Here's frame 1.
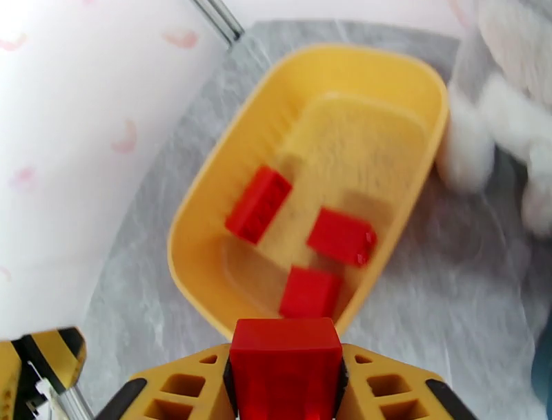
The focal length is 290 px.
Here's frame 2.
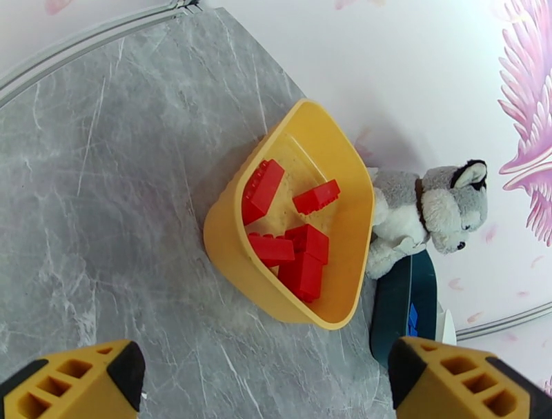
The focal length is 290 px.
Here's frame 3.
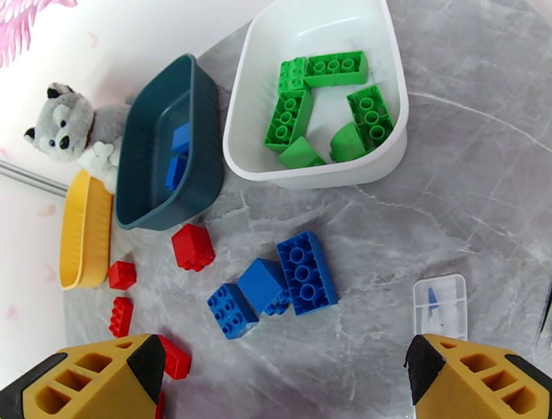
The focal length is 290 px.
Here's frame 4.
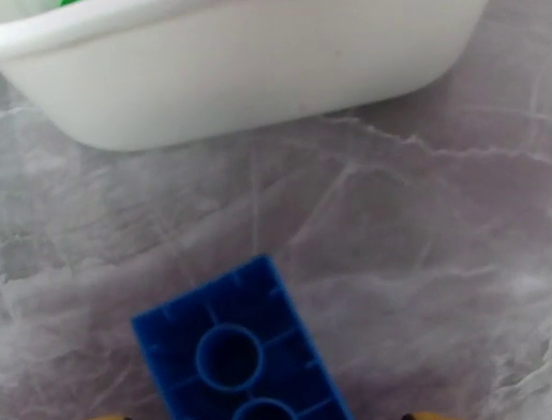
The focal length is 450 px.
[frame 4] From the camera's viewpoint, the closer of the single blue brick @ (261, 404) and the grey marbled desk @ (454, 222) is the single blue brick.
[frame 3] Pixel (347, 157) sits 23.0 cm from the camera.
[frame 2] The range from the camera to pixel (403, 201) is 34.9 cm.
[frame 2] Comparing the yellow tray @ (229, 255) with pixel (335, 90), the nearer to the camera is the yellow tray @ (229, 255).
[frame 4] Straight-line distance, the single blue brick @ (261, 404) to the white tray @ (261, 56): 6.7 cm.
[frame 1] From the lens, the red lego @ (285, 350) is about 6.9 cm away.
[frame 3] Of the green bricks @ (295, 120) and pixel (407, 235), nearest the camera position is pixel (407, 235).
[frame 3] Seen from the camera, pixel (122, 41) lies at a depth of 38.1 cm.
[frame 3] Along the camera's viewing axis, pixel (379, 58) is 26.3 cm out.
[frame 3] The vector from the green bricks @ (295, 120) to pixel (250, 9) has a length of 27.9 cm.
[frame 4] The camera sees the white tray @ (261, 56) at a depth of 8.7 cm.
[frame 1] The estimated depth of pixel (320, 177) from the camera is 25.9 cm.
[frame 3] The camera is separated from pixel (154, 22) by 36.6 cm.
